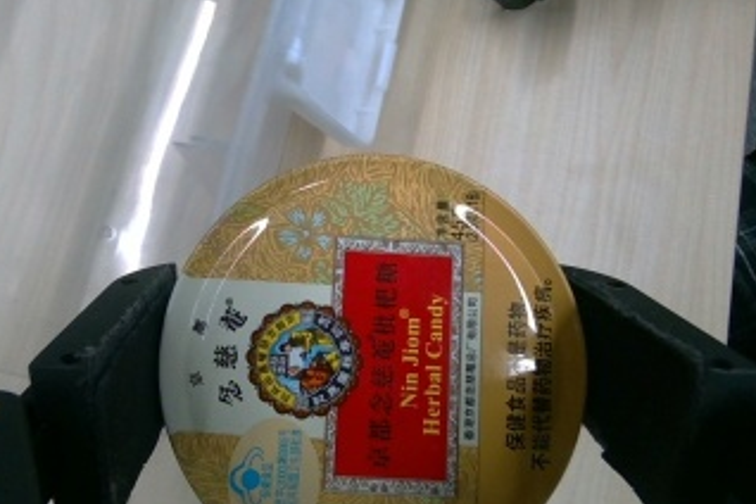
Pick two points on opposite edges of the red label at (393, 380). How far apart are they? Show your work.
Real span ≈ 3.5 cm
Edge pixels: (393, 253), (393, 479)
Apparent span = 479 - 253 = 226 px
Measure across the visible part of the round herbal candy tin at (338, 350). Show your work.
Real span ≈ 6.8 cm
Edge pixels: (162, 350), (583, 350)
Apparent span = 583 - 162 = 421 px
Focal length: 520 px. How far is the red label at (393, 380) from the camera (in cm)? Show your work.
Depth = focal length · real span / apparent span = 520 · 3.5 / 226 = 8.1 cm
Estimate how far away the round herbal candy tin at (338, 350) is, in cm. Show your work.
Depth = focal length · real span / apparent span = 520 · 6.8 / 421 = 8.4 cm
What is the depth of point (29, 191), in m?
0.245
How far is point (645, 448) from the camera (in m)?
0.075
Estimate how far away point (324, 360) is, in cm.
8.2
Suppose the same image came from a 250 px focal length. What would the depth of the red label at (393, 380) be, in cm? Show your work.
Depth = focal length · real span / apparent span = 250 · 3.5 / 226 = 3.9 cm
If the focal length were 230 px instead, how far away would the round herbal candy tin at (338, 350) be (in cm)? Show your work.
Depth = focal length · real span / apparent span = 230 · 6.8 / 421 = 3.7 cm
